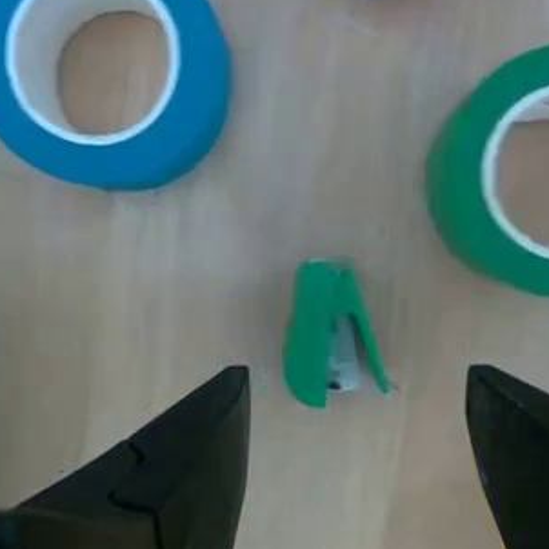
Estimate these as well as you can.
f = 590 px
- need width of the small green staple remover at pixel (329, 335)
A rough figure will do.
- ~2 cm
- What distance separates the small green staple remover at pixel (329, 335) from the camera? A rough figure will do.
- ~15 cm
